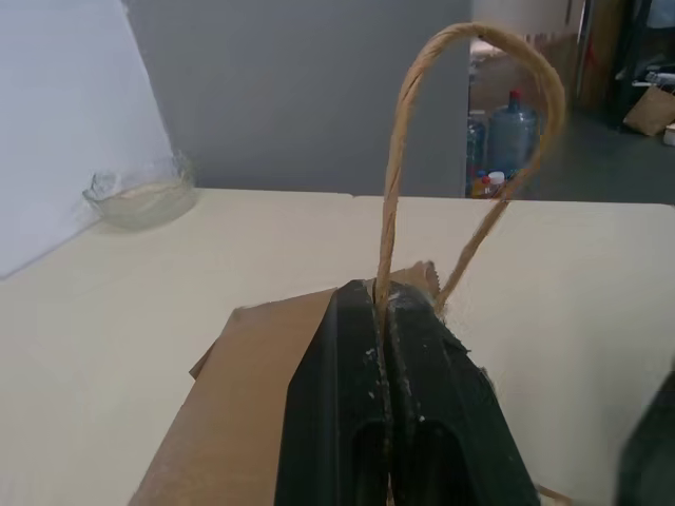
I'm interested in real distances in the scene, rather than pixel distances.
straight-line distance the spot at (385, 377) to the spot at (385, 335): 1cm.
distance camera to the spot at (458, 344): 7cm.
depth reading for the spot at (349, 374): 6cm.
